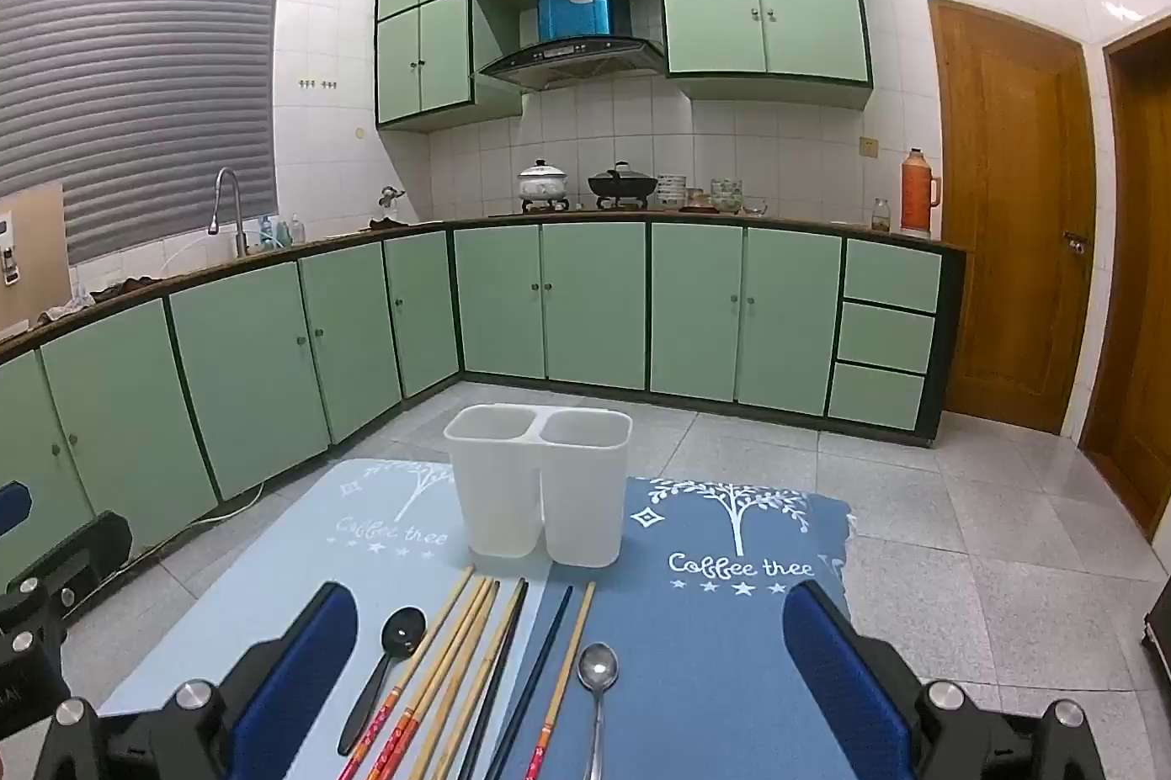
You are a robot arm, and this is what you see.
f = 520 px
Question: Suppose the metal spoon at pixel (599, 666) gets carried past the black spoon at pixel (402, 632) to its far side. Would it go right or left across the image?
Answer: left

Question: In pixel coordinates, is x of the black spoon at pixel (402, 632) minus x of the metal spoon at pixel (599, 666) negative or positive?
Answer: negative

